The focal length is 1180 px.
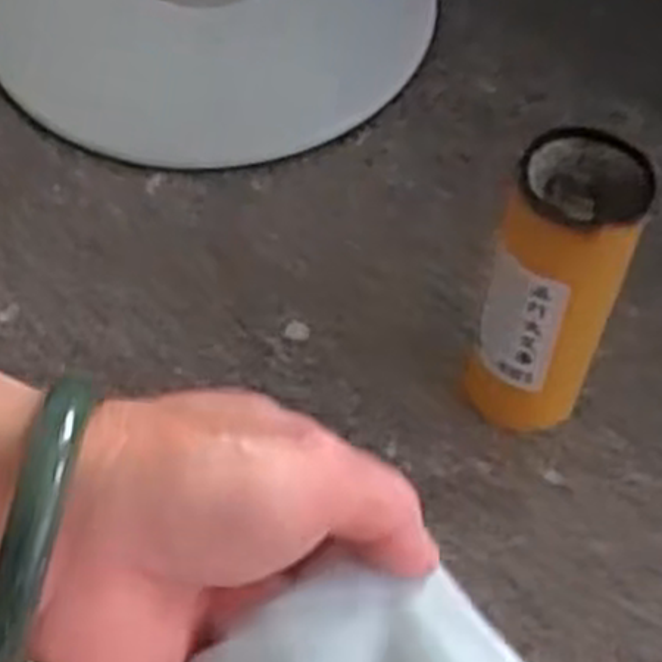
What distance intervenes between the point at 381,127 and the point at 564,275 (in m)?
0.330

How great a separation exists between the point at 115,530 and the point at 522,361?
0.515 m

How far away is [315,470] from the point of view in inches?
10.49

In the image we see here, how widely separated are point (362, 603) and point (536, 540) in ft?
1.628

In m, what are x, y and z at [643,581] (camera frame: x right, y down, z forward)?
(0.187, 0.150, 0.757)

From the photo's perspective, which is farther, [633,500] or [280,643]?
[633,500]

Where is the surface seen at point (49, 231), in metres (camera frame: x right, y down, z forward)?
(-0.220, -0.077, 0.904)

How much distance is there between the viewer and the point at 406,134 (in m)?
0.957

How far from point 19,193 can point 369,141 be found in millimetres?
283

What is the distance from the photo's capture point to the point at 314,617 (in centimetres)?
29.0

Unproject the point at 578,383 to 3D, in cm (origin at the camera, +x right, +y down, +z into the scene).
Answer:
(16.1, 3.3, 79.9)

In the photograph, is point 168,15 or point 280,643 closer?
point 280,643

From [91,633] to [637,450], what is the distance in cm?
60.5

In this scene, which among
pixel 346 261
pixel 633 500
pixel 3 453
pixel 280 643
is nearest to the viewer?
pixel 3 453

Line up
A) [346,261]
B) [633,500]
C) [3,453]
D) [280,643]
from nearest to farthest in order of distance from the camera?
[3,453] < [280,643] < [633,500] < [346,261]

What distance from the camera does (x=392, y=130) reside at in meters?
0.953

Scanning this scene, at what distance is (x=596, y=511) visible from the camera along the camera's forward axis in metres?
0.781

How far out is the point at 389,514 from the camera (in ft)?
0.934

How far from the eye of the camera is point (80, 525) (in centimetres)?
24.4

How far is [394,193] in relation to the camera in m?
0.919

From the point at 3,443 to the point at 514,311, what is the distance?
1.598 feet

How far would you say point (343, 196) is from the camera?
0.918 meters

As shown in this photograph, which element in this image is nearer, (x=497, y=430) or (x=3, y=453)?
(x=3, y=453)
